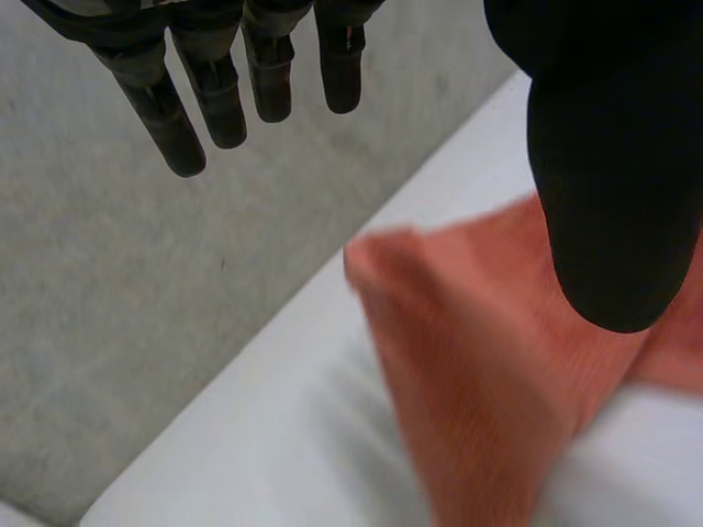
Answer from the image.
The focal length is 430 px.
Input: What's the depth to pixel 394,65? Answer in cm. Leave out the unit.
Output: 62.6
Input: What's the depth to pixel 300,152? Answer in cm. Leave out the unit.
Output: 58.4
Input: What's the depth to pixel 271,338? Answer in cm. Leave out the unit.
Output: 53.4
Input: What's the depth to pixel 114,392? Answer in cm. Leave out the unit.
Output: 52.4
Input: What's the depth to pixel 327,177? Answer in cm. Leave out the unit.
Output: 60.4
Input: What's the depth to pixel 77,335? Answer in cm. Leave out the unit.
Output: 50.1
